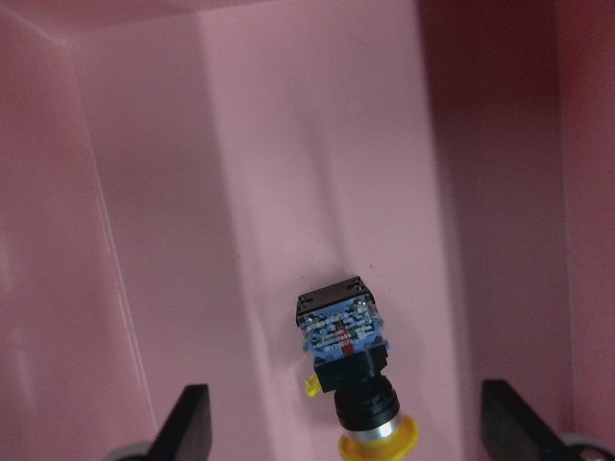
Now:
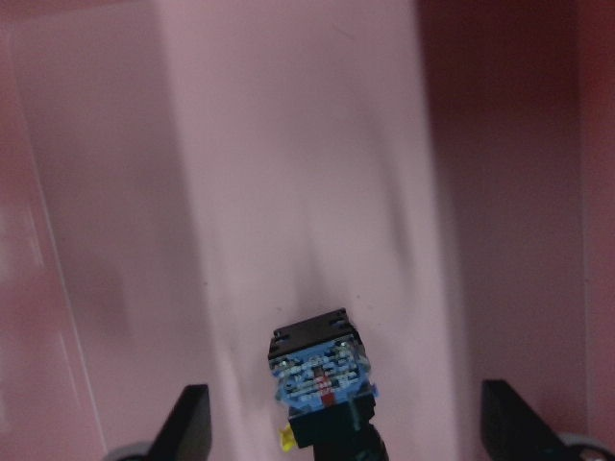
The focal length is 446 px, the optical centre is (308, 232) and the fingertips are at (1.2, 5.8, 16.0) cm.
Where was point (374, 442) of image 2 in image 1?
[387, 388]
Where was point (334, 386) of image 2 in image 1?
[353, 338]
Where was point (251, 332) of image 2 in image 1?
[278, 298]
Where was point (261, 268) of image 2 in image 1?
[287, 242]
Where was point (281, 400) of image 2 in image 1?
[308, 351]
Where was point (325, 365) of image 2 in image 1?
[345, 320]
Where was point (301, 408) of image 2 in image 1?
[324, 357]
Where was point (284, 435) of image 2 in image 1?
[310, 383]
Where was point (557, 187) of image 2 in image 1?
[542, 175]
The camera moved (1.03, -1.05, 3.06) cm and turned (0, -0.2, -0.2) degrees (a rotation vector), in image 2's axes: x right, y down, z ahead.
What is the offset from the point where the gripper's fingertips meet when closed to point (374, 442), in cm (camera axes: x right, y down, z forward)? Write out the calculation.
In image 1: (387, 388)
Lens distortion: small
Without the rotation = (387, 388) rotated by (0, 0.2, 0.2) degrees = (388, 388)
Disparity in y = 388 − 442 = -54 px
Pixels from centre = 388 − 232 = 156 px
Depth = (focal length × move down − pixels from centre × move ahead) / disparity = (446 × (-1.05) − 156 × 3.06) / (-54) = (-468.3 − 477.36) / (-54) = -945.66 / (-54) = 17.5 cm
Right of the camera = (x − centre x) × depth / focal length = (374 − 308) × 17.5 / 446 = 2.6 cm
Down from the camera = (y − centre y) × depth / focal length = (442 − 232) × 17.5 / 446 = 8.2 cm
From the fingertips = (right, down, depth) − fingertips = (2.6, 8.2, 17.5) − (1.2, 5.8, 16.0) = (1.4, 2.4, 1.5) cm
If I closed now, would that point be between the fingertips? no
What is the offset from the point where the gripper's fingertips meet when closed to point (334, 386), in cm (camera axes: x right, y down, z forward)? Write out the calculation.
In image 1: (353, 338)
Lens distortion: small
Without the rotation = (353, 338) rotated by (0, 0.2, 0.2) degrees = (354, 338)
Disparity in y = 338 − 386 = -48 px
Pixels from centre = 338 − 232 = 106 px
Depth = (focal length × move down − pixels from centre × move ahead) / disparity = (446 × (-1.05) − 106 × 3.06) / (-48) = (-468.3 − 324.36) / (-48) = -792.66 / (-48) = 16.5 cm
Right of the camera = (x − centre x) × depth / focal length = (334 − 308) × 16.5 / 446 = 1.0 cm
Down from the camera = (y − centre y) × depth / focal length = (386 − 232) × 16.5 / 446 = 5.7 cm
From the fingertips = (right, down, depth) − fingertips = (1.0, 5.7, 16.5) − (1.2, 5.8, 16.0) = (-0.2, -0.1, 0.5) cm
If I closed now, would that point be between the fingertips? yes
